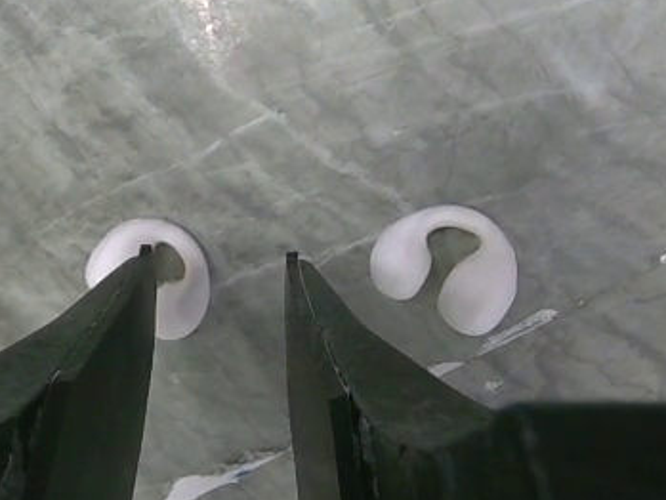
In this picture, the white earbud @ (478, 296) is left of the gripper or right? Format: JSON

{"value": "right"}

